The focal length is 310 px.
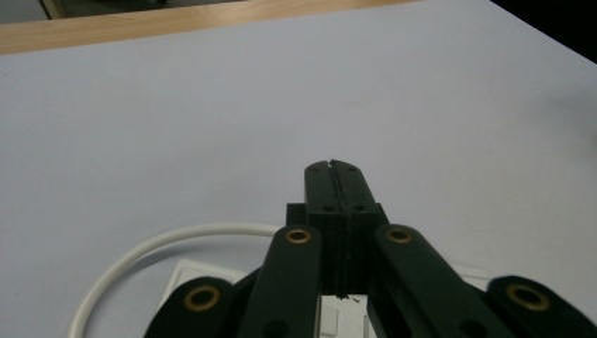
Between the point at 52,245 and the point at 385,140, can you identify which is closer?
the point at 52,245

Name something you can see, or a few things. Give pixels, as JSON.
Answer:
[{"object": "strip", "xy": [190, 276]}]

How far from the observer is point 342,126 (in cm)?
29.0

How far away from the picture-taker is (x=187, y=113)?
27.0 cm

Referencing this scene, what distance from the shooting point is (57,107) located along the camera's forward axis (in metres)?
0.251

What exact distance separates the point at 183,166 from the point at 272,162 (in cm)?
6.9

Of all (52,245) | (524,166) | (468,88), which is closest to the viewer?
(52,245)

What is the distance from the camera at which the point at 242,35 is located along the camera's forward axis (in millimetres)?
359

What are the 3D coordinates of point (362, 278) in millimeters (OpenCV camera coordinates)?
(17, 29, 80)

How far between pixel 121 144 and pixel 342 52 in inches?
10.32

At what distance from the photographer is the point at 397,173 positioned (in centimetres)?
26.4

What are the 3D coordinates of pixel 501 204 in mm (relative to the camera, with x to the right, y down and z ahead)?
(174, 31, 261)

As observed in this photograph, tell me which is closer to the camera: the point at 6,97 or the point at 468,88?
the point at 6,97

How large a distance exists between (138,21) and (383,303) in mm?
428

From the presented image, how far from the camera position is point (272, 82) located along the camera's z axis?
315mm

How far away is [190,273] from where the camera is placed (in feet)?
0.611

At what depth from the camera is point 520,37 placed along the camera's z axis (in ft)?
1.576

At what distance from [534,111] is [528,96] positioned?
3.0 cm
